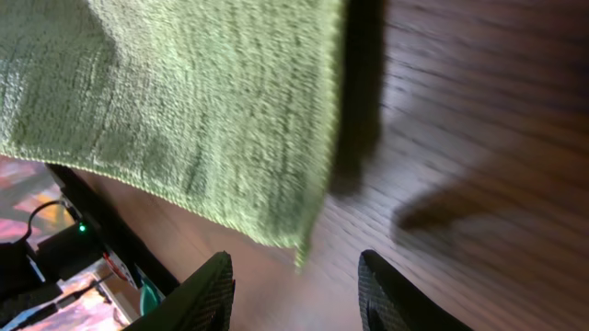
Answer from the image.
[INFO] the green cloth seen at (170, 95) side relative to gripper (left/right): Left.
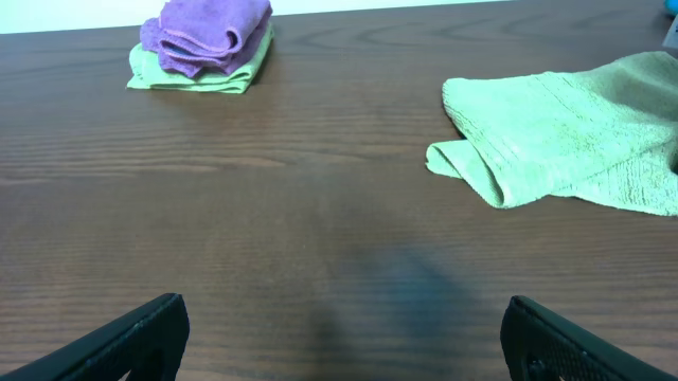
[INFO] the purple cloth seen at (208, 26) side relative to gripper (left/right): Left.
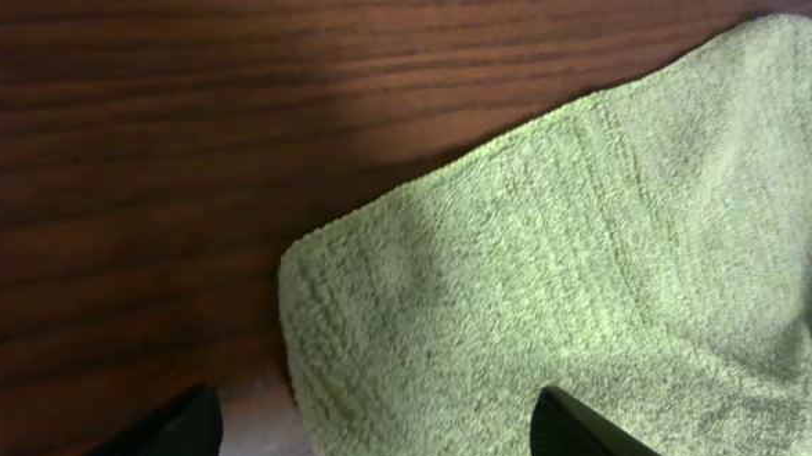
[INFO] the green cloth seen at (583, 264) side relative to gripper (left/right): Right.
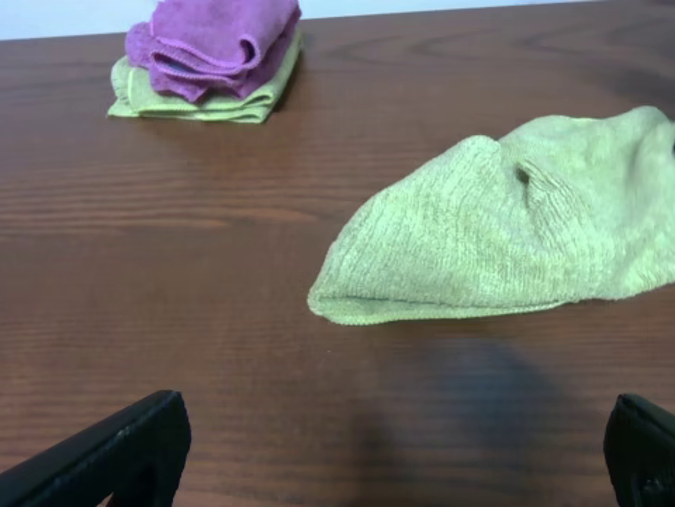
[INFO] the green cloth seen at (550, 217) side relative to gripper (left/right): Right.
